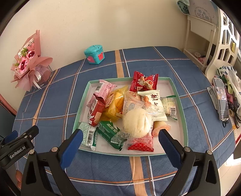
Prompt: Of the two, the yellow packet @ x=116, y=105 and the teal box @ x=94, y=54, which one is farther back?
Response: teal box

Prompt: How far away from the viewer does the round white bun @ x=136, y=124 sit? Measure in centimeters.
Response: 15.3

Prompt: depth of the red packet @ x=144, y=83
Measure in centimeters.
Response: 25.4

Prompt: Find the real distance, not the image one, between the teal box @ x=94, y=54 and the surface at x=142, y=81. Measure in centimeters.
Response: 28.5

Prompt: From this vantage point, how far off is the green packet @ x=107, y=131? Measure in centimeters.
Response: 19.7

Prompt: Depth-wise, which is further back, the surface at x=101, y=128 or the surface at x=142, y=81?
Response: surface at x=142, y=81

Prompt: Estimate the distance from the camera to the surface at x=95, y=176. Measure in centimeters.
Response: 17.4

Prompt: Based on this photo, what's the distance between the red packet @ x=144, y=83 and the round white bun @ x=136, y=124? Measure in centimeters.
Response: 14.4

